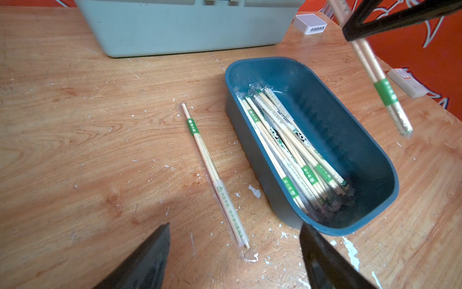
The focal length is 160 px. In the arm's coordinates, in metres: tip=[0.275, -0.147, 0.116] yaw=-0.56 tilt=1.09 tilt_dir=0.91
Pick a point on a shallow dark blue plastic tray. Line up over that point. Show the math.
Shallow dark blue plastic tray: pixel (339, 136)
Spot straight below the gripper: (215, 245)
Offset right in the picture ≈ 0.185 m
Offset up in the picture ≈ 0.138 m
Picture right, in the arm's axes = (cos(yaw), sin(yaw)) = (cos(-0.56), sin(-0.56)) = (0.847, -0.531)
Picture up, in the arm's axes = (-sin(yaw), cos(yaw)) = (0.531, 0.847)
Move = offset right × picture right + offset up × picture up = 0.185 × (0.847, -0.531) + 0.138 × (0.531, 0.847) = (0.230, 0.019) m
New position = tip + move = (0.275, -0.147) + (0.230, 0.019) = (0.505, -0.128) m
Distance to move = √(0.230² + 0.019²) = 0.231 m
Lined up before moving (within 0.02 m)? 0.231 ≥ 0.02, so no
